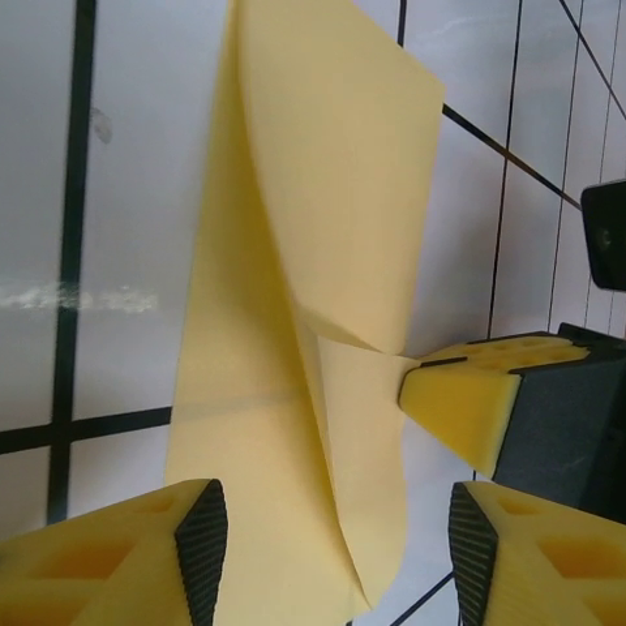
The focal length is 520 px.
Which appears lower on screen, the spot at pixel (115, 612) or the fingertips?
the spot at pixel (115, 612)
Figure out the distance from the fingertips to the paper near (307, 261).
6.8 cm
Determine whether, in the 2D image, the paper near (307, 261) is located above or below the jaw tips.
above
